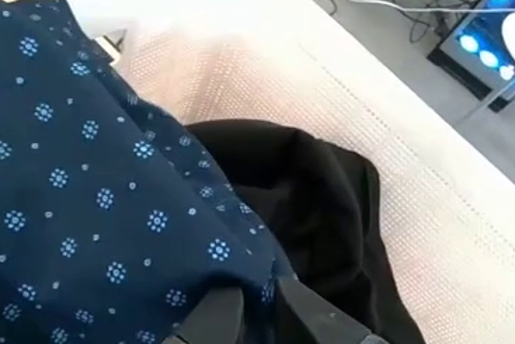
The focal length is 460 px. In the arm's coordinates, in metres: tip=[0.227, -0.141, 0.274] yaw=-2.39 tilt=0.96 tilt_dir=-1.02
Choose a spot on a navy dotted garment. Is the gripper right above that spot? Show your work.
Navy dotted garment: at (6, 223)
Where the gripper would land: (252, 297)
Offset right in the image ≈ -0.059 m
Offset up in the image ≈ 0.013 m
Image right, in the arm's axes = (cos(yaw), sin(yaw)) = (cos(-2.39), sin(-2.39)) = (-0.731, -0.683)
Image up, in the arm's axes = (-sin(yaw), cos(yaw)) = (0.683, -0.731)
Move = offset right × image right + offset up × image up = -0.059 × (-0.731, -0.683) + 0.013 × (0.683, -0.731) = (0.052, 0.031) m
Target = tip + move = (0.227, -0.141) + (0.052, 0.031) = (0.279, -0.110) m
Length of the move = √(0.052² + 0.031²) = 0.061 m
Lined up (within 0.02 m)? 0.061 ≥ 0.02, so no
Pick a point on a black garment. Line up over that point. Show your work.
Black garment: at (327, 191)
Where the gripper would land: (252, 297)
Offset right in the image ≈ 0.079 m
Offset up in the image ≈ 0.105 m
Image right, in the arm's axes = (cos(yaw), sin(yaw)) = (cos(-2.39), sin(-2.39)) = (-0.731, -0.683)
Image up, in the arm's axes = (-sin(yaw), cos(yaw)) = (0.683, -0.731)
Move = offset right × image right + offset up × image up = 0.079 × (-0.731, -0.683) + 0.105 × (0.683, -0.731) = (0.014, -0.131) m
Target = tip + move = (0.227, -0.141) + (0.014, -0.131) = (0.241, -0.272) m
Length of the move = √(0.014² + (-0.131)²) = 0.132 m
Lined up before the move (within 0.02 m)? 0.132 ≥ 0.02, so no
